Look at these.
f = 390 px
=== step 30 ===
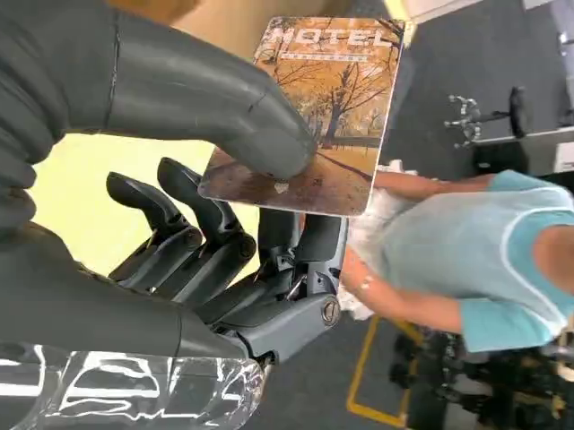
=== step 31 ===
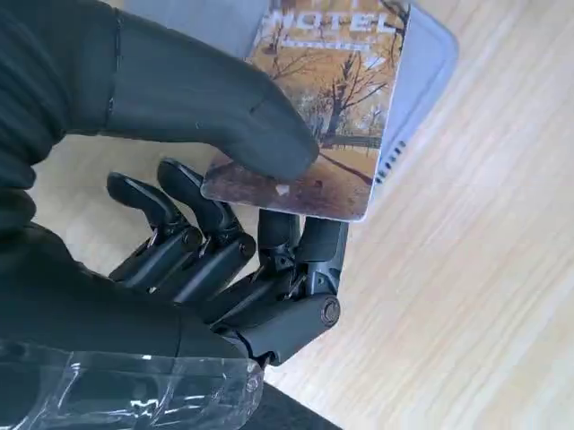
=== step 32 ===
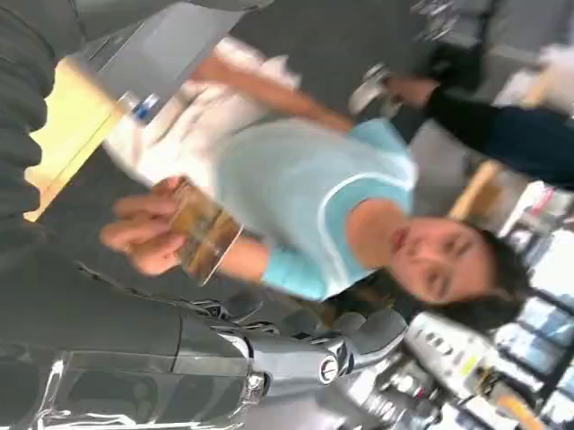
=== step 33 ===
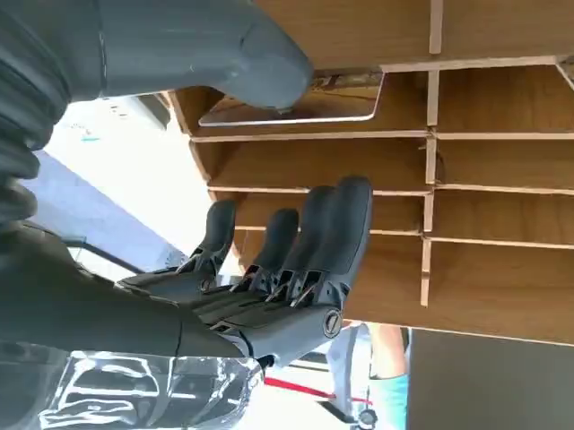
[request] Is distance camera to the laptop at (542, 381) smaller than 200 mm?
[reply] Nope
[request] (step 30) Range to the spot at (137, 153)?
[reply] It's about 482 mm away.
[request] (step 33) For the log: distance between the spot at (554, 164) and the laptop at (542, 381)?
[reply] 193 mm
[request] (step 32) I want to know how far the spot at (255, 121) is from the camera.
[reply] Somewhere near 952 mm.
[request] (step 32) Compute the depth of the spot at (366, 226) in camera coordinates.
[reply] Around 752 mm.
